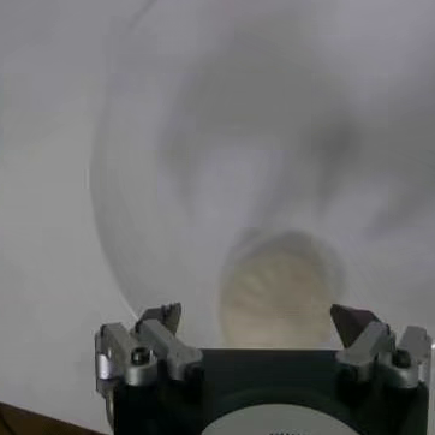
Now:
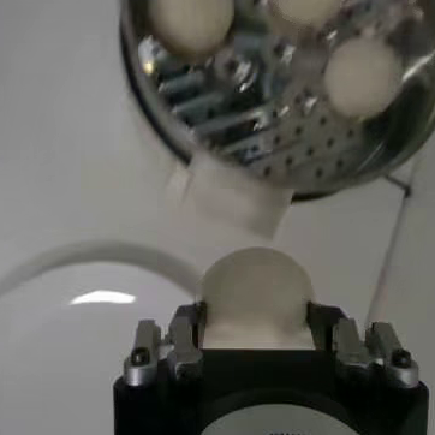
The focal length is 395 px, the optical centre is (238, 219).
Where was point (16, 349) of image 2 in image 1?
[182, 118]
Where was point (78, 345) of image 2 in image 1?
[270, 113]
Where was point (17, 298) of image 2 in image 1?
[177, 33]
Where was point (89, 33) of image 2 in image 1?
out of view
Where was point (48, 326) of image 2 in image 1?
[224, 83]
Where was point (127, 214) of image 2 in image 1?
out of view
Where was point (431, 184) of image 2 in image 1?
out of view
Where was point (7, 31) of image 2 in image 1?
out of view
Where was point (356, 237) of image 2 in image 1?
out of view
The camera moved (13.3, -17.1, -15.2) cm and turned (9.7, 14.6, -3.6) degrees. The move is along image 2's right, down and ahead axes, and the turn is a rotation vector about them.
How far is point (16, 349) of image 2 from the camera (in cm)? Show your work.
Match in image 1: (182, 118)
Lens distortion: small
With the camera's turn undone = (182, 118) rotated by (-9.7, -14.6, 3.6) degrees = (81, 176)
Parallax in y = 176 - 349 = -173 px
Pixels from centre = 176 - 219 = -43 px
Depth = (focal length * move down - pixels from centre * move ahead) / parallax = (395 * (-17.1) - (-43) * (-15.2)) / (-173) = (-6754.5 - 653.6) / (-173) = -7408.1 / (-173) = 42.8 cm
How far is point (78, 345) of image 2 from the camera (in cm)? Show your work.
Match in image 1: (270, 113)
Lens distortion: small
With the camera's turn undone = (270, 113) rotated by (-9.7, -14.6, 3.6) degrees = (173, 181)
Parallax in y = 181 - 345 = -164 px
Pixels from centre = 181 - 219 = -38 px
Depth = (focal length * move down - pixels from centre * move ahead) / parallax = (395 * (-17.1) - (-38) * (-15.2)) / (-164) = (-6754.5 - 577.6) / (-164) = -7332.1 / (-164) = 44.7 cm
